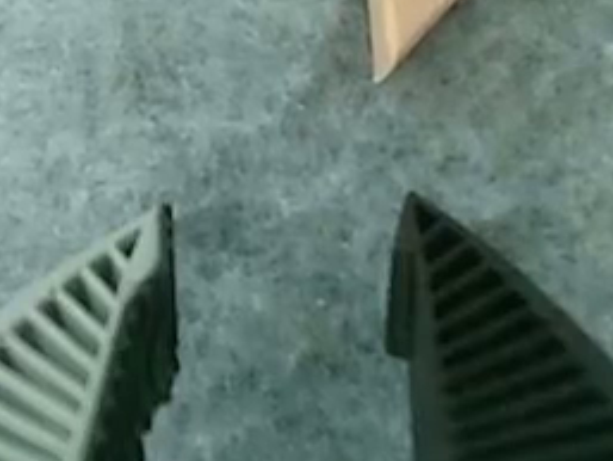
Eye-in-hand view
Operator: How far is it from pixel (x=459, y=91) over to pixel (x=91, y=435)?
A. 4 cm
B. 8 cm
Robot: B
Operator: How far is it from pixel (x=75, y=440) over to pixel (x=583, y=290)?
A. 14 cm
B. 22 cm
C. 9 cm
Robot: C
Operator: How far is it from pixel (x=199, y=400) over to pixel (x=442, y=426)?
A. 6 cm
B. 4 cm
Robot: A
